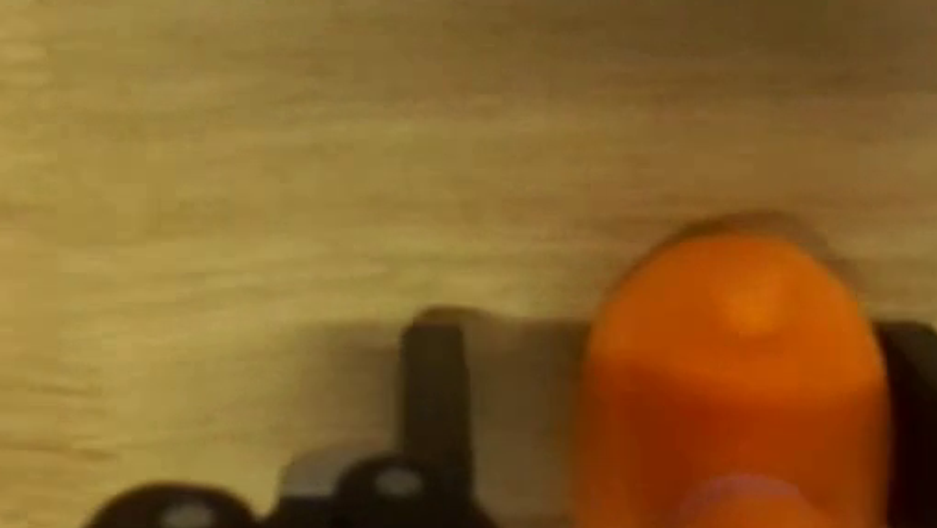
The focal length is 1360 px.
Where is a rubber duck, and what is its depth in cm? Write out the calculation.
Position in the image: (737, 425)
Opposite edges: (573, 459), (888, 469)
Span in pixels = √((888 - 573)² + (469 - 459)²) = 315 px
Actual span ≈ 3.5 cm
Distance from the camera = focal length · actual span / span in pixels = 1360 · 3.5 / 315 = 15.1 cm
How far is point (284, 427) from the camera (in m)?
0.18
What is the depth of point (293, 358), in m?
0.18
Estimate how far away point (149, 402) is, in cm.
18.1
